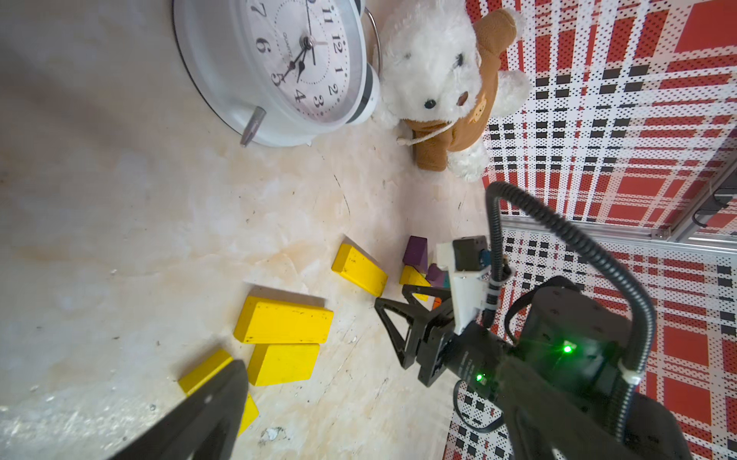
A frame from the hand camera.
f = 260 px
| distance from camera to the alarm clock | 0.154m |
| fingertips → the yellow block at (x=354, y=267) | 0.184m |
| the alarm clock vertical offset from gripper line, end-effector frame | Up by 0.095m |
